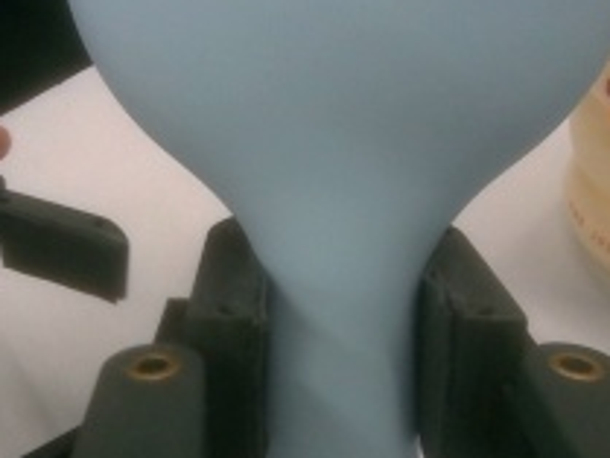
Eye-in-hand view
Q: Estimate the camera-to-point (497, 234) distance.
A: 27.1 centimetres
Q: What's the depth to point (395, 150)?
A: 7.5 centimetres
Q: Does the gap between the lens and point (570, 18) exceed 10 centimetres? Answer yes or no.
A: no
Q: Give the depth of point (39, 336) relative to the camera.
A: 27.8 centimetres
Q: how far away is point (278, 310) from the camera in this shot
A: 8.1 centimetres
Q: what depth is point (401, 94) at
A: 7.1 centimetres
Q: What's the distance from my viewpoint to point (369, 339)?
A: 8.0 centimetres
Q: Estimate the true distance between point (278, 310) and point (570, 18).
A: 4.8 centimetres
